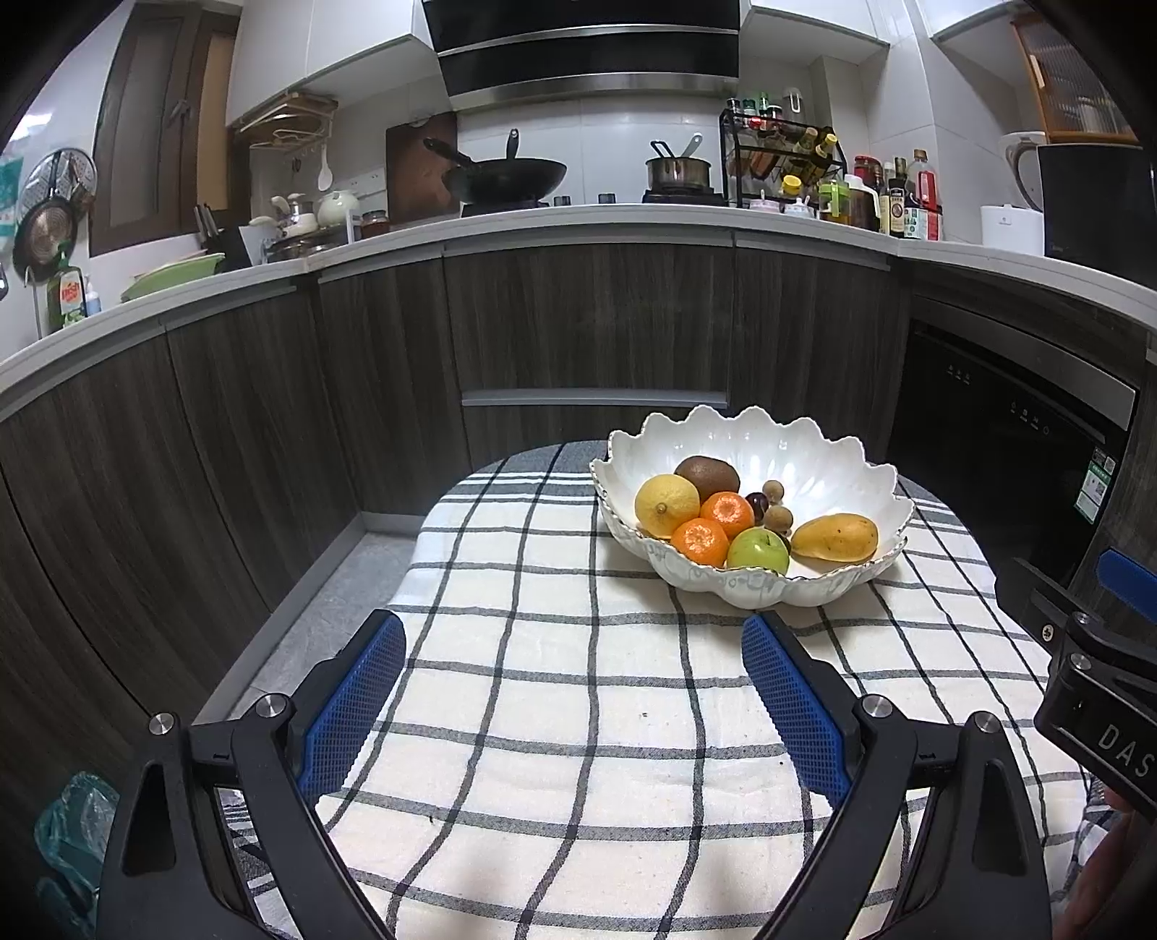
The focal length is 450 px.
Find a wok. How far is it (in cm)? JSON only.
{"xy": [515, 178], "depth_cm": 87.0}
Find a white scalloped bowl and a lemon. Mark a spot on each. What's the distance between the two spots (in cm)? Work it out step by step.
White scalloped bowl: pixel (825, 474), depth ≈ 41.1 cm
Lemon: pixel (664, 500), depth ≈ 33.8 cm
Difference in the image plane ≈ 19.4 cm
Depth difference = 41.1 - 33.8 = 7.3 cm
Distance = √(difference in the image plane² + depth difference²) = √(19.4² + 7.3²) = 20.7 cm
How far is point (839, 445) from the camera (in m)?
0.404
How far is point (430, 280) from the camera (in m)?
0.841
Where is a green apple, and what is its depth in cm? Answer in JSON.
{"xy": [757, 547], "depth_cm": 29.5}
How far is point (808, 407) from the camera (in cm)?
86.5
